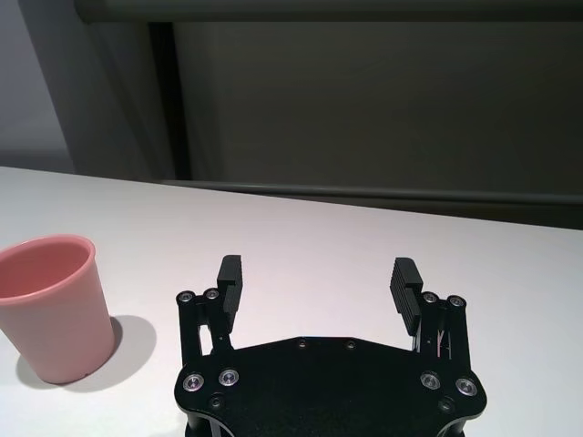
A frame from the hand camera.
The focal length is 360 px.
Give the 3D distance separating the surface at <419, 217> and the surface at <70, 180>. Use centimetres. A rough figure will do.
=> 50 cm
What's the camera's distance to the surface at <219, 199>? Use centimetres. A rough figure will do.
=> 48 cm
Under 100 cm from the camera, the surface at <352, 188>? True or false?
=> true
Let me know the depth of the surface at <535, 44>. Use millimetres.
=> 767 mm
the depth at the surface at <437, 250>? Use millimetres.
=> 377 mm
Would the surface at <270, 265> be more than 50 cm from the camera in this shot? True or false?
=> false
